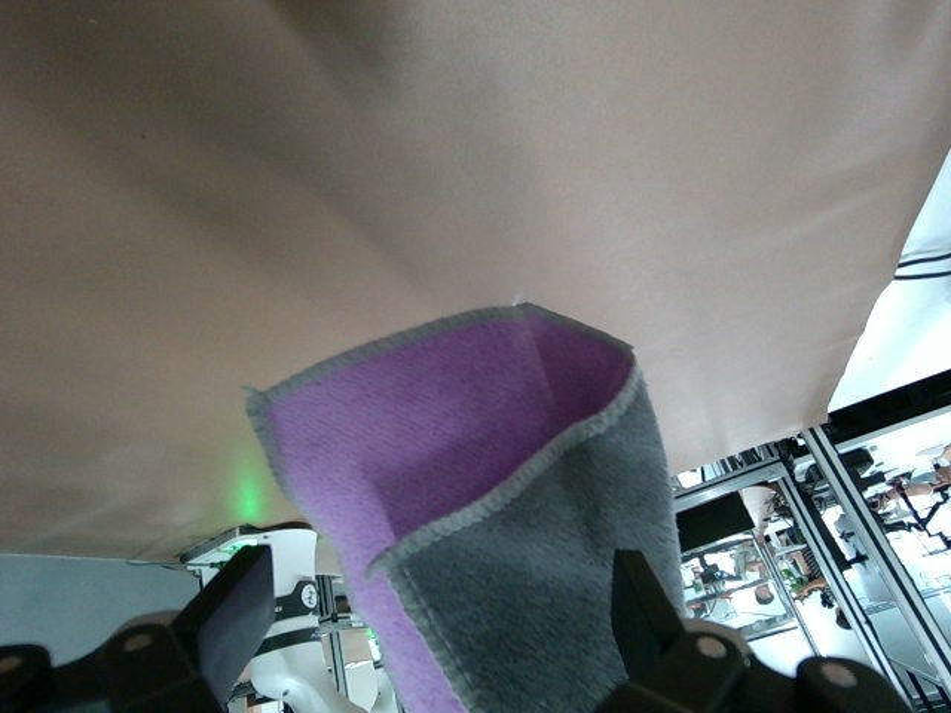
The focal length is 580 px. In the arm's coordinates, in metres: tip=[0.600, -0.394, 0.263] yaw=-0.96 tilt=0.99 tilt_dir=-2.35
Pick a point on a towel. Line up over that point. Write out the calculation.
Towel: at (489, 505)
Going straight down, the gripper lands at: (439, 563)
Gap right in the image ≈ 0.019 m
Gap up in the image ≈ 0.001 m
Image right, in the arm's axes = (cos(yaw), sin(yaw)) = (cos(-0.96), sin(-0.96)) = (0.574, -0.819)
Image up, in the arm's axes = (-sin(yaw), cos(yaw)) = (0.819, 0.574)
Move = gap right × image right + gap up × image up = 0.019 × (0.574, -0.819) + 0.001 × (0.819, 0.574) = (0.012, -0.015) m
New position = tip + move = (0.600, -0.394) + (0.012, -0.015) = (0.612, -0.409) m
Length of the move = √(0.012² + (-0.015)²) = 0.019 m
Lined up before the move (within 0.02 m)? 0.019 < 0.02, so yes
